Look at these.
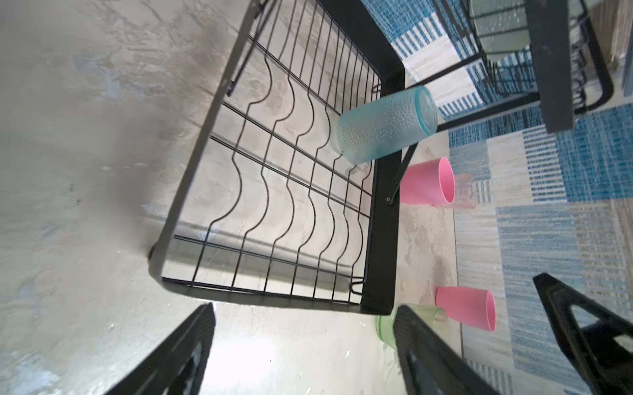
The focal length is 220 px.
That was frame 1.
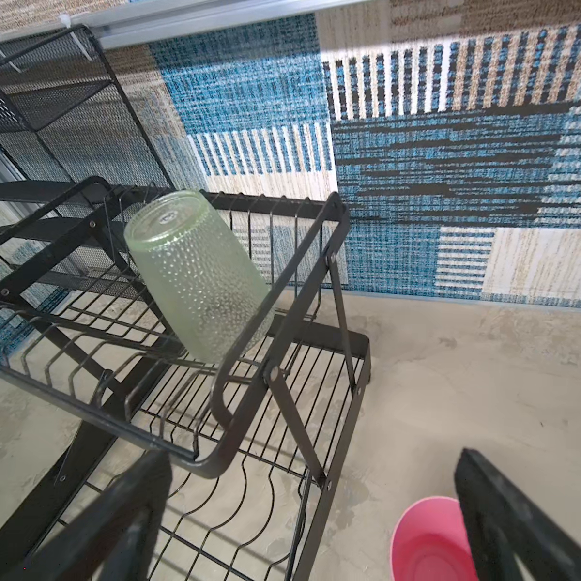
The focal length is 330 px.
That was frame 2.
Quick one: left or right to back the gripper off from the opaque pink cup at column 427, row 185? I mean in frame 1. left
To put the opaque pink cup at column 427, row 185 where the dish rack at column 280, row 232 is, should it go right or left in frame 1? left
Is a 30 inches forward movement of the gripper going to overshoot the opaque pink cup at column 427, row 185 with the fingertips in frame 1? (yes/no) yes
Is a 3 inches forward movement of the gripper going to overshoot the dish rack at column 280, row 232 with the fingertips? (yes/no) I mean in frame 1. no
